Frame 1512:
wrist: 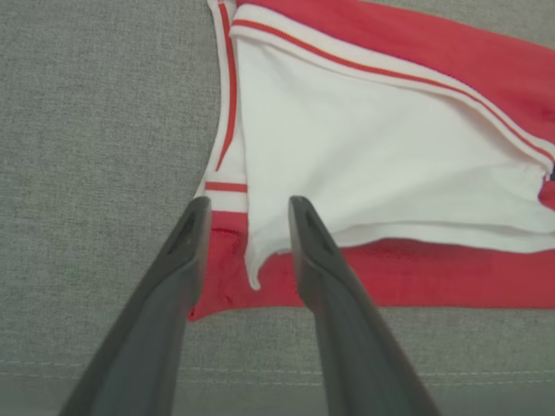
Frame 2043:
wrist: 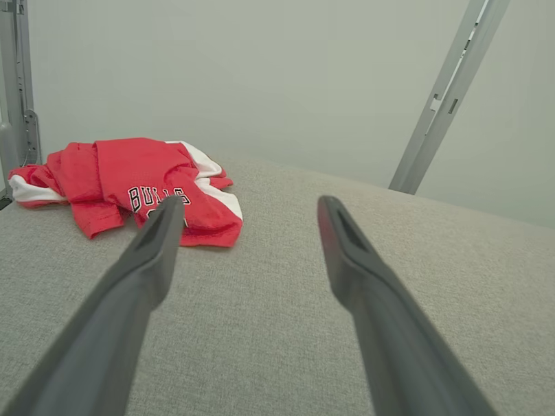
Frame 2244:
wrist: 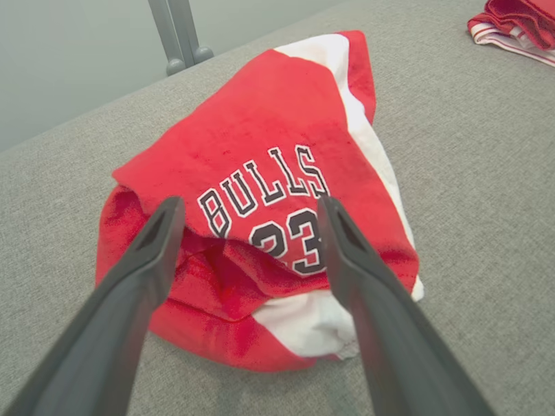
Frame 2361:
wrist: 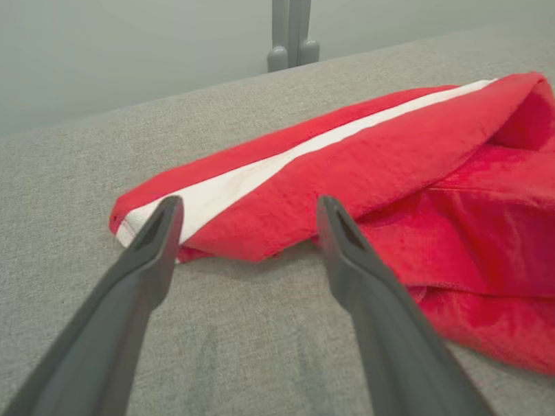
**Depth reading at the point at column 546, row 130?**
Its depth is about 8.2 inches.

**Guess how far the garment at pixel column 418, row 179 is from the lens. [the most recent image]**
It's about 7.2 inches away.

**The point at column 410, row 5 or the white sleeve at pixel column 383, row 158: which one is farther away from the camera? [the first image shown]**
My answer is the point at column 410, row 5.

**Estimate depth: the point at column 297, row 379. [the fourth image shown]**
The depth is 6.6 inches.

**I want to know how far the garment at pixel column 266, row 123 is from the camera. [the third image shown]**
I'd estimate 6.2 inches.

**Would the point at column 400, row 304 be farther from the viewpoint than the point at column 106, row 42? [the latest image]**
no

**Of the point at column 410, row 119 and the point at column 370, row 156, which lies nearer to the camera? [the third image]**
Pretty sure it's the point at column 370, row 156.

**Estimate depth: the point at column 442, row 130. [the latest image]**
Approximately 7.2 inches.

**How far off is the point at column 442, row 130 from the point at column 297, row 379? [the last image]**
Looks like 5.8 inches.

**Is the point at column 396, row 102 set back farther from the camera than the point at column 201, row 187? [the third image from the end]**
yes

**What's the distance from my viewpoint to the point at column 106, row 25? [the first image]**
The camera is 6.2 inches from the point at column 106, row 25.

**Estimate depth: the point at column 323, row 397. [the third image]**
Depth: 6.6 inches.

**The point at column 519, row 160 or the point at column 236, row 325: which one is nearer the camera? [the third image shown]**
Should be the point at column 236, row 325.

